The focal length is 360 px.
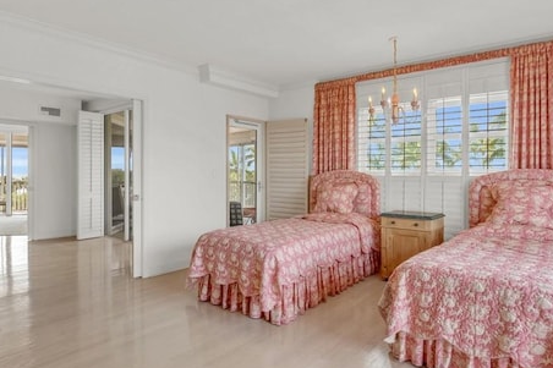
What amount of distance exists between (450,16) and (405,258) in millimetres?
2553

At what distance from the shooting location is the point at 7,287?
4247 mm

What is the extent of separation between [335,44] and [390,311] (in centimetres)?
289

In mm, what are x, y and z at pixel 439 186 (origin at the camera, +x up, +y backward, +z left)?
(-28, -4282, -2029)

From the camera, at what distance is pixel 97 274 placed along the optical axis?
472 cm

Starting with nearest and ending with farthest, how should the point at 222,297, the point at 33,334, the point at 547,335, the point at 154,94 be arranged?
the point at 547,335
the point at 33,334
the point at 222,297
the point at 154,94

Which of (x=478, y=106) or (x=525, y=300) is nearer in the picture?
(x=525, y=300)

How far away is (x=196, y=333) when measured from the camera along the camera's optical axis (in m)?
2.97

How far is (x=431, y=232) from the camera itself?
12.7 ft

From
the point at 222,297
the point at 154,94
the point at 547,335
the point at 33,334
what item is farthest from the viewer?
the point at 154,94

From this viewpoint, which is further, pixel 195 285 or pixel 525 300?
pixel 195 285

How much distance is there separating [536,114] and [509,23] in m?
1.00

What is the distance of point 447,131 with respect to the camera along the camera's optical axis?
166 inches

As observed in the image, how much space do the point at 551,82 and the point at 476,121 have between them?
801 mm

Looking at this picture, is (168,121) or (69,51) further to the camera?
(168,121)

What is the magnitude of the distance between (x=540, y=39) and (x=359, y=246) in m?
2.96

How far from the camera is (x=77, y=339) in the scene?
2906 millimetres

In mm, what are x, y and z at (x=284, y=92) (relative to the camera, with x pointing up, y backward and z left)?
(1543, -5964, -151)

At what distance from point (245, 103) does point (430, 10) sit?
334 cm

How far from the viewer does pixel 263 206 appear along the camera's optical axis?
613 centimetres

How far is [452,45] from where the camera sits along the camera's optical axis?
3867mm

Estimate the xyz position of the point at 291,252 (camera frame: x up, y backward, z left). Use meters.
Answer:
(-0.62, -3.27, -0.15)

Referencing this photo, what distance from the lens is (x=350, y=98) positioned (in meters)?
5.07
